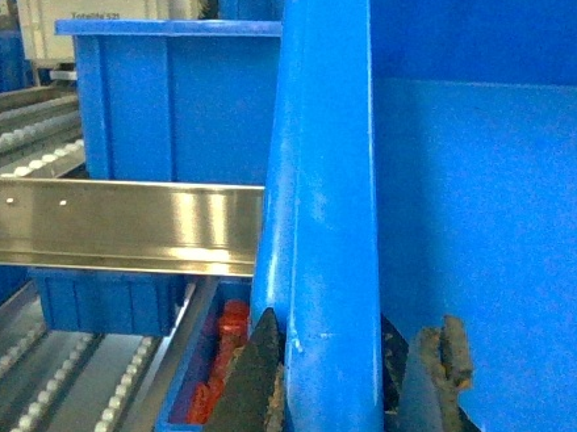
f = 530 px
Input: Guess how far point column 521, row 175 is from the lens. [centimeters] Tell me briefly.
Output: Roughly 28.1 centimeters from the viewpoint.
Input: Estimate how far from the lens the blue box located at column 172, row 100 is. [centimeters] Tell me briefly.
Output: 53.0 centimeters from the camera.
Input: What's the depth of point column 351, row 3 in this frame in centimeters? Tell me briefly.
Output: Close to 11.4 centimeters.
Input: Seen from the camera, which is farther off, point column 105, row 159 or point column 531, row 110? Answer in a sentence.
Output: The farther one is point column 105, row 159.
Input: Can you tell how far point column 54, row 218 is from the camera in centimeters? Answer in a sentence.
Output: The camera is 54.1 centimeters from point column 54, row 218.
Input: camera to point column 304, row 147 distance pls
[centimeters] Answer in a sentence.
Output: The camera is 9.8 centimeters from point column 304, row 147.
